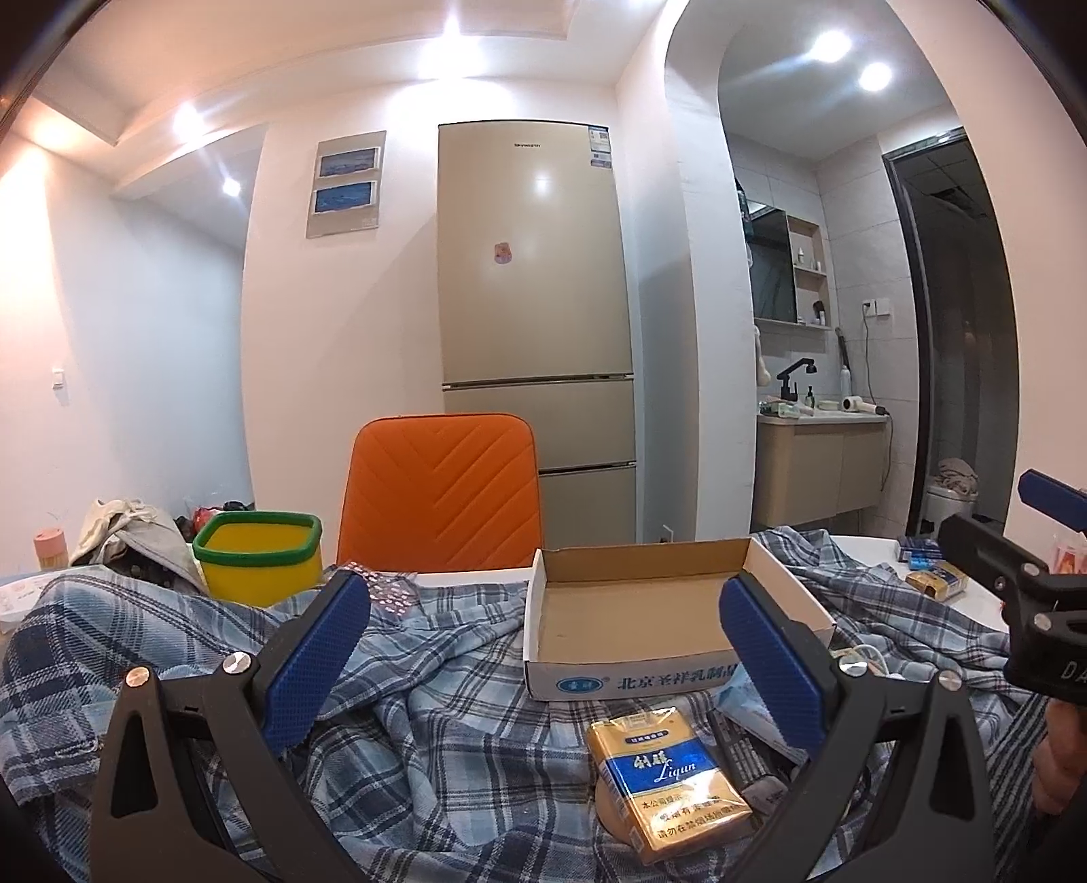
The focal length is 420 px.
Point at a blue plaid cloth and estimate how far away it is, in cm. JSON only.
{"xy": [432, 765], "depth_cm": 18.9}
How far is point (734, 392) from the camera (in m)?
1.26
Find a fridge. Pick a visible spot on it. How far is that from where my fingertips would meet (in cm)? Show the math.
Where the fingertips would meet: at (540, 562), depth ≈ 13.1 cm
Fridge: at (534, 311), depth ≈ 105.8 cm
Forward = object depth − fingertip depth = 105.8 − 13.1 = 92.7 cm
Right of the fingertips ≈ -1.9 cm
Down from the fingertips ≈ -40.9 cm
Distance = √(forward² + right² + down²) = √(92.7² + (-1.9)² + (-40.9)²) = 101.3 cm
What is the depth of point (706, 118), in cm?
109.0
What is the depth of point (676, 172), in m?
1.14
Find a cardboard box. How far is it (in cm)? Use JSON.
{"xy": [617, 621], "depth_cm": 35.5}
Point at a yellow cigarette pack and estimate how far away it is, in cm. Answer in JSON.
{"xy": [662, 780], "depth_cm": 14.6}
